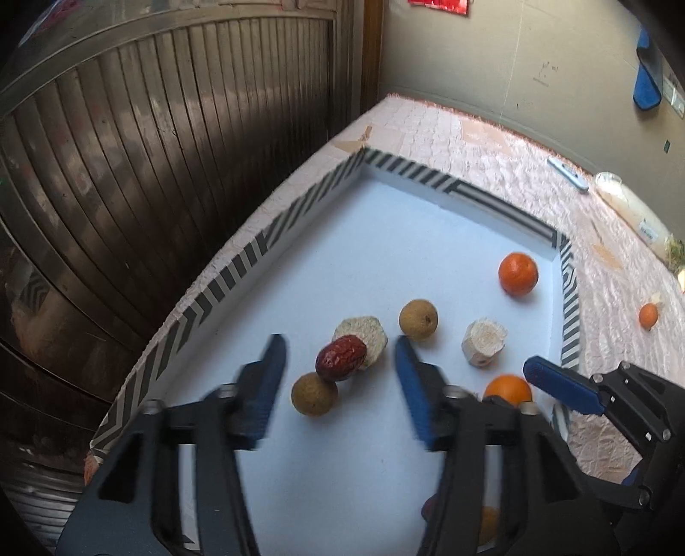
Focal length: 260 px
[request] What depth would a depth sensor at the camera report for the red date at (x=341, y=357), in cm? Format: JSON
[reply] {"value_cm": 11.9}
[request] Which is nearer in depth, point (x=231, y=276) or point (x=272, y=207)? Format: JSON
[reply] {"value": "point (x=231, y=276)"}
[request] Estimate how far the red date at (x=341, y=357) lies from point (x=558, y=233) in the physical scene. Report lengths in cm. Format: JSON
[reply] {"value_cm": 22.5}
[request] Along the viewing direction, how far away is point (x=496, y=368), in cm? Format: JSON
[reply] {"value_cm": 14.6}
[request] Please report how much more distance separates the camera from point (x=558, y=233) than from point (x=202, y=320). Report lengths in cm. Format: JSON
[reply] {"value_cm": 3.7}
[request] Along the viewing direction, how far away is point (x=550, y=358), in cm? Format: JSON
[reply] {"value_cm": 14.3}
